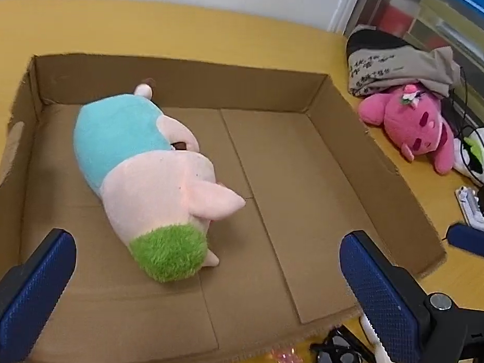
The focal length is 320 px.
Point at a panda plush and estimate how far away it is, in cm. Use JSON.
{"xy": [480, 151], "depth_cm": 51.6}
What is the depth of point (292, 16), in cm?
96.4
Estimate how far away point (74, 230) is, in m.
0.283
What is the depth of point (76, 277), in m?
0.249
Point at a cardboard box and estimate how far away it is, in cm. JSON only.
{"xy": [283, 137], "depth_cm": 47.6}
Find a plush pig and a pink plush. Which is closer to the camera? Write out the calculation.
Plush pig: at (159, 191), depth ≈ 23.9 cm
Pink plush: at (408, 111), depth ≈ 50.7 cm
Depths: 23.9 < 50.7
Answer: plush pig
